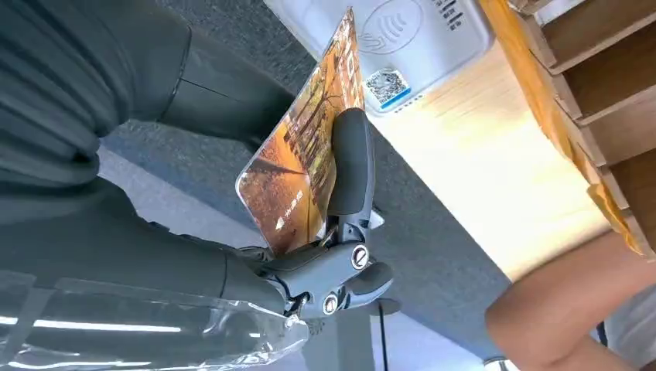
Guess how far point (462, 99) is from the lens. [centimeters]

around 24.6 cm

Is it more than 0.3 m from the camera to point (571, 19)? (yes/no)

no

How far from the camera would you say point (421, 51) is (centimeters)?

around 18.8 cm

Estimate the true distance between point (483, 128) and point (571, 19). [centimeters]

around 13.1 cm

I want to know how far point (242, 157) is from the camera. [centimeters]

around 129.1 cm

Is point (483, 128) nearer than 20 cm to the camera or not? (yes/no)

no

